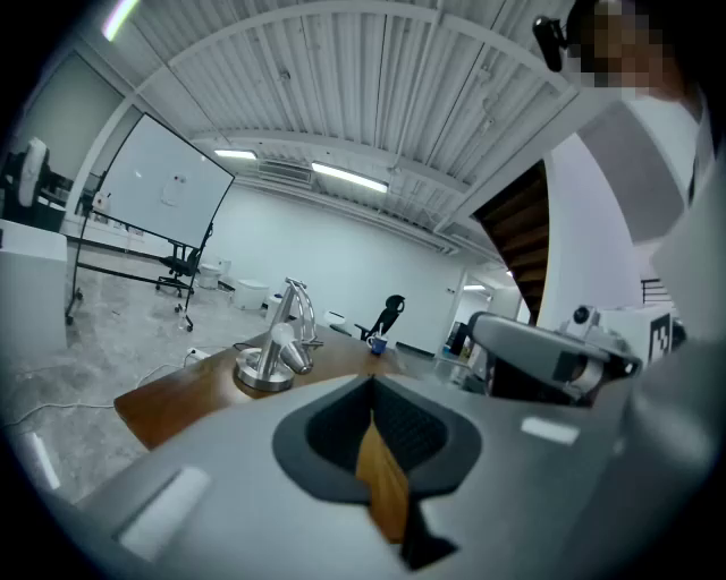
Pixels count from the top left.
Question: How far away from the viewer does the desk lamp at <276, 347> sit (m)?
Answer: 0.341

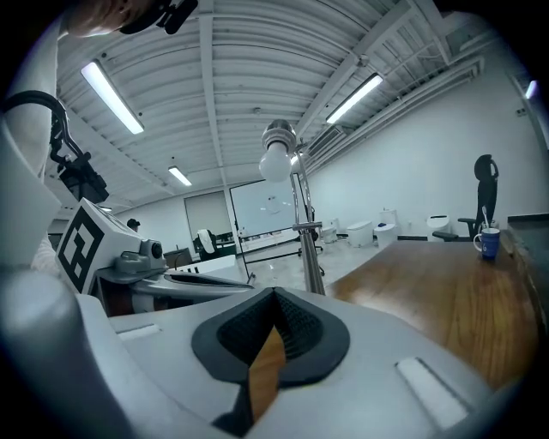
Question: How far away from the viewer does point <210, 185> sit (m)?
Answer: 3.863

